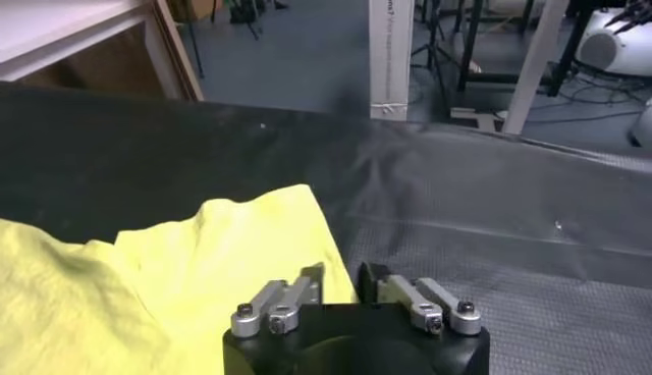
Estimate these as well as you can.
<question>Pixel column 103, row 185 is how far from the camera? No need to be exact. Tell me briefly.</question>
<answer>Measured from the camera, pixel column 103, row 185 is 0.32 metres away.</answer>
<question>In this photo, does pixel column 559, row 88 lie less than 1 metre from the point the shot was taken from?</question>
<answer>No</answer>
<question>Say the depth of pixel column 61, row 91. No need to be exact. Tell me briefly.</question>
<answer>From the lens, pixel column 61, row 91 is about 0.47 metres away.</answer>
<question>For this image, is pixel column 519, row 360 less than 0.4 metres away from the camera?</question>
<answer>Yes</answer>
<question>Depth to pixel column 208, row 257, please. No need to be exact. Tell me briefly.</question>
<answer>The distance from the camera to pixel column 208, row 257 is 0.25 metres.</answer>
<question>From the camera's viewpoint, is pixel column 258, row 83 closer in than pixel column 287, row 25?</question>
<answer>Yes</answer>
